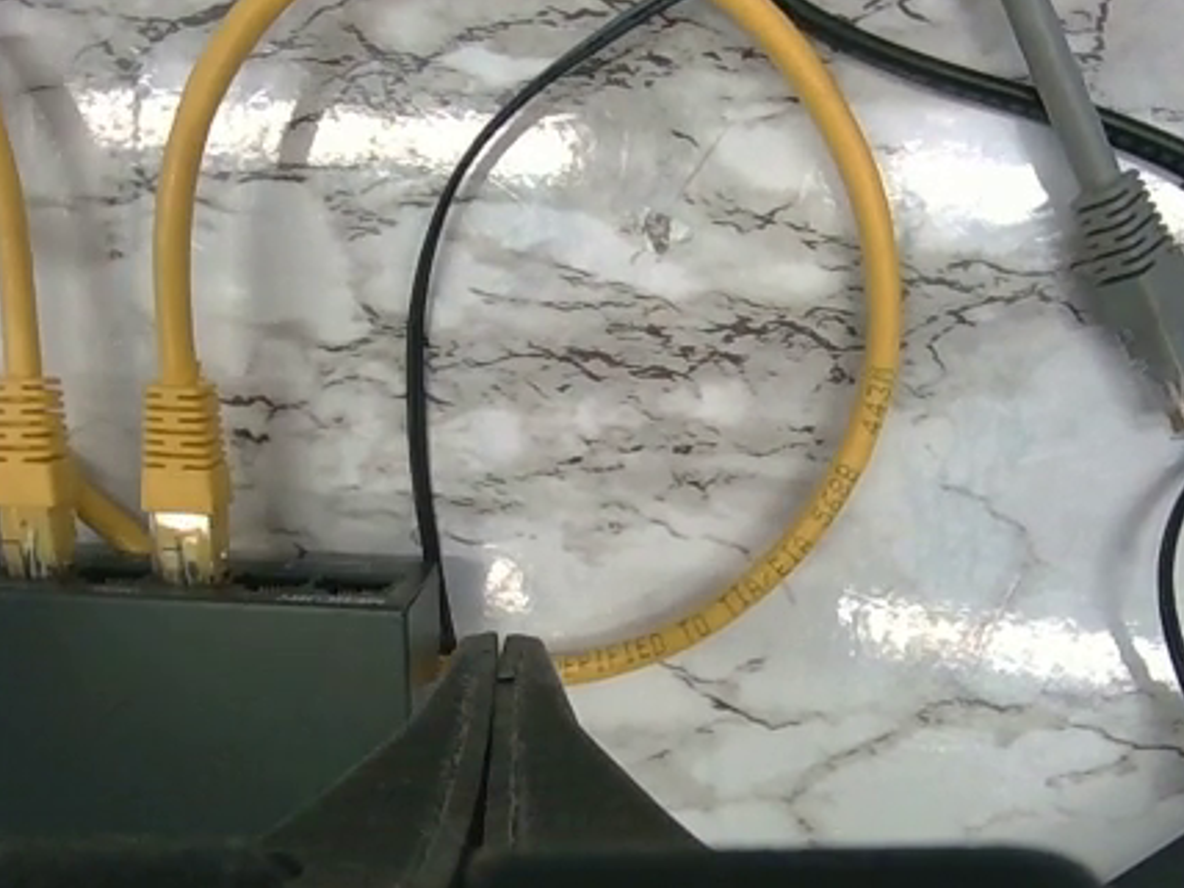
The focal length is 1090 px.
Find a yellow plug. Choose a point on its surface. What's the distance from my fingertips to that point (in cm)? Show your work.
Where the fingertips would meet: pixel (502, 667), depth ≈ 14.9 cm
Yellow plug: pixel (186, 488), depth ≈ 18.0 cm
Forward = object depth - fingertip depth = 18.0 - 14.9 = 3.1 cm
Right of the fingertips ≈ -5.4 cm
Down from the fingertips ≈ -2.5 cm
Straight-line distance = sqrt(forward^2 + right^2 + down^2) = sqrt(3.1^2 + (-5.4)^2 + (-2.5)^2) = 6.7 cm
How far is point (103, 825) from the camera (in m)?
0.19
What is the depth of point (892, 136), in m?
0.18
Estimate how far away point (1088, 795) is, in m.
0.20
